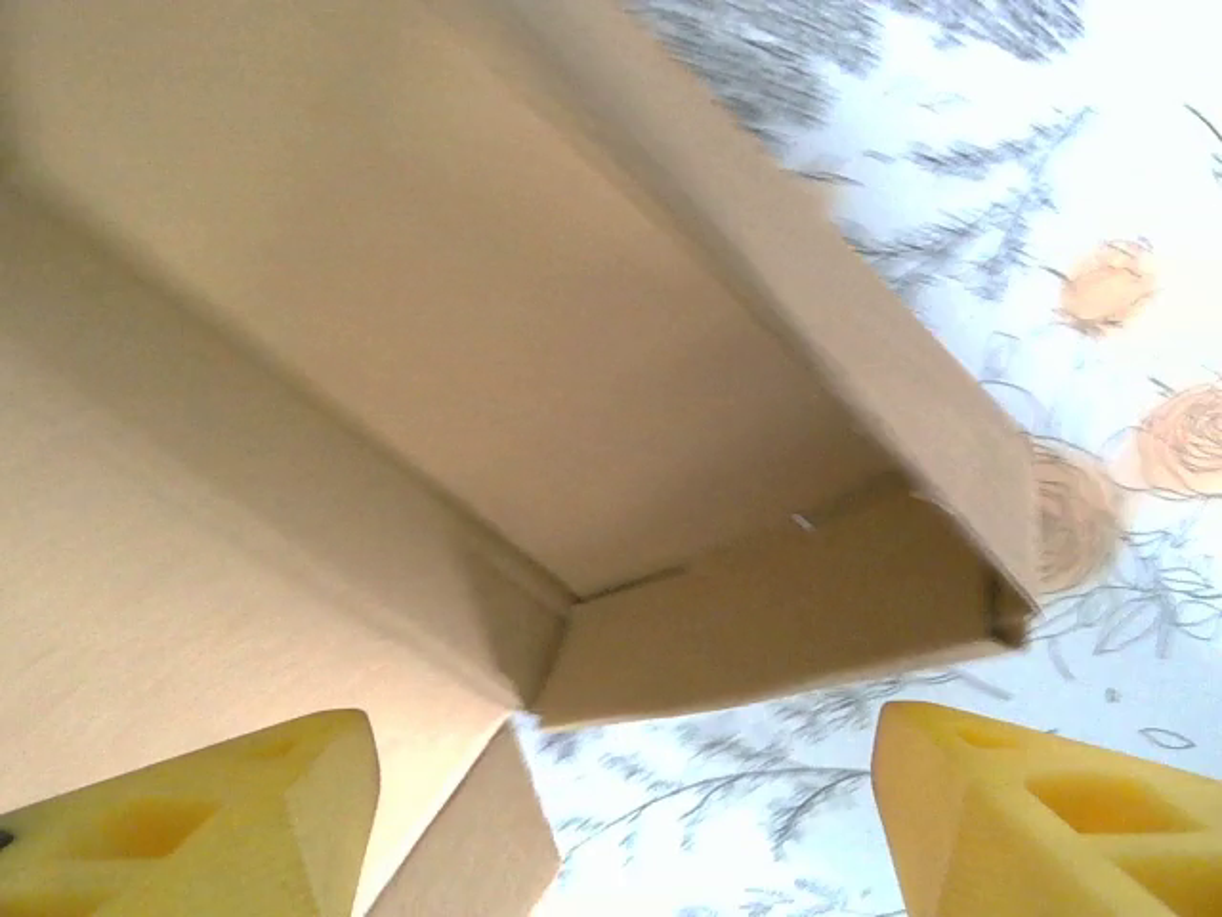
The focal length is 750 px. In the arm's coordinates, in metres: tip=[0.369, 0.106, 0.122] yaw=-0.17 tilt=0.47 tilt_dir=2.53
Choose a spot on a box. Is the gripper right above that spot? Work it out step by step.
Box: at (478, 383)
Spot straight below the gripper: (773, 534)
Gap right in the image ≈ -0.069 m
Gap up in the image ≈ 0.032 m
Image right, in the arm's axes = (cos(yaw), sin(yaw)) = (cos(-0.17), sin(-0.17)) = (0.986, -0.169)
Image up, in the arm's axes = (-sin(yaw), cos(yaw)) = (0.169, 0.986)
Move = gap right * image right + gap up * image up = -0.069 * (0.986, -0.169) + 0.032 * (0.169, 0.986) = (-0.063, 0.043) m
Goal = tip + move = (0.369, 0.106) + (-0.063, 0.043) = (0.306, 0.149) m
Distance to move = sqrt((-0.063)^2 + 0.043^2) = 0.076 m
Lined up (within 0.02 m)? 0.076 >= 0.02, so no
